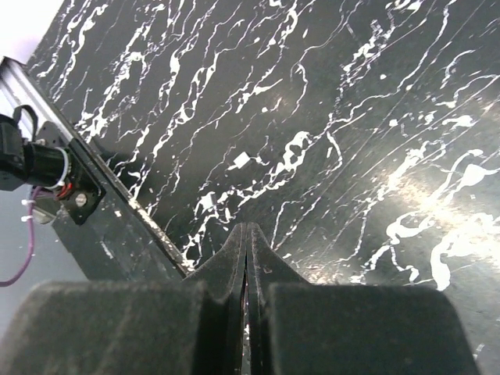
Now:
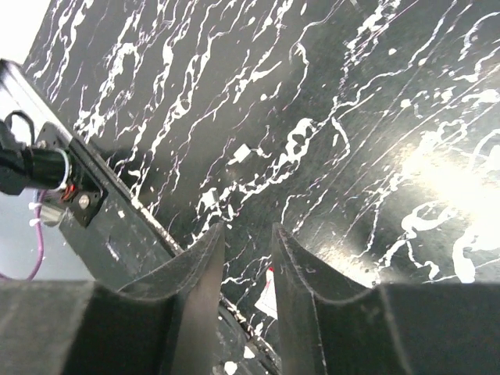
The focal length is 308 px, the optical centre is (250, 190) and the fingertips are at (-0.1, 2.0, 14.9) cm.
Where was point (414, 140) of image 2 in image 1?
[400, 156]
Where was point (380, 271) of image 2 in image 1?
[366, 274]
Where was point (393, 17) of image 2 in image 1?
[384, 47]
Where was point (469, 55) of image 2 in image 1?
[449, 85]
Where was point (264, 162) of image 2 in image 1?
[262, 170]
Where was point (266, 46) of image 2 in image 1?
[269, 64]
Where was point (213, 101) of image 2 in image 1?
[216, 110]
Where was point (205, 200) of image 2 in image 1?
[204, 203]
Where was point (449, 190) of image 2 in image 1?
[429, 201]
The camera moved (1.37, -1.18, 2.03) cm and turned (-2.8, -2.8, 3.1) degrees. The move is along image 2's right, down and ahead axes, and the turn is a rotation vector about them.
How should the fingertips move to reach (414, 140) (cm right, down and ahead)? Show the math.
Match in image 1: (400, 156)
Lens distortion: small
Corrected for the turn = (400, 156) rotated by (2.8, 2.8, -3.1) degrees = (418, 131)
Parallax in y = 131 - 140 = -9 px, too small to triangulate
Depth ~ 25.4 cm
Right of the camera ~ 13.7 cm
Down from the camera ~ -4.2 cm
From the fingertips = (right, down, depth) - fingertips = (13.7, -4.2, 25.4) - (-0.1, 2.0, 14.9) = (13.8, -6.2, 10.5) cm
Is that point where the fingertips would close? no
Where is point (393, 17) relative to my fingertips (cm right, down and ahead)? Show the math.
Match in image 1: (384, 47)
Lens distortion: small
Corrected for the turn = (384, 47) rotated by (2.8, 2.8, -3.1) degrees = (397, 17)
Parallax in x = 397 - 393 = 4 px, too small to triangulate
Depth ~ 26.7 cm
Right of the camera ~ 12.6 cm
Down from the camera ~ -15.2 cm
From the fingertips = (right, down, depth) - fingertips = (12.6, -15.2, 26.7) - (-0.1, 2.0, 14.9) = (12.7, -17.2, 11.8) cm
Is that point where the fingertips would close? no
